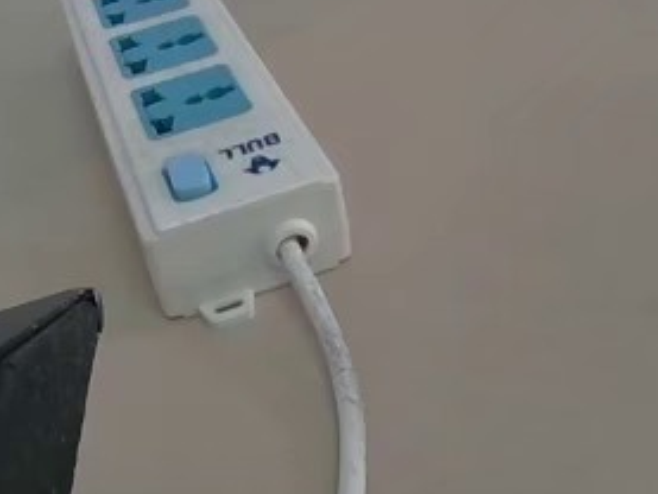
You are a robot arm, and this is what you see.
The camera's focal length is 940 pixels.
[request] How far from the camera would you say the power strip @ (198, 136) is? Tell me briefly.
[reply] From the viewpoint of this photo, the power strip @ (198, 136) is 27.0 cm away.
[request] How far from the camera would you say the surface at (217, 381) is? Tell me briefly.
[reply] From the viewpoint of this photo, the surface at (217, 381) is 25.8 cm away.
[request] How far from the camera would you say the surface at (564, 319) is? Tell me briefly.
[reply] From the viewpoint of this photo, the surface at (564, 319) is 25.9 cm away.
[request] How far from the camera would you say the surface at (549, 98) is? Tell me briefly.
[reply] From the viewpoint of this photo, the surface at (549, 98) is 33.3 cm away.
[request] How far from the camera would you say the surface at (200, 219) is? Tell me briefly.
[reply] From the viewpoint of this photo, the surface at (200, 219) is 24.4 cm away.
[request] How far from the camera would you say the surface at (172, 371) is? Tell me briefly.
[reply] From the viewpoint of this photo, the surface at (172, 371) is 26.4 cm away.
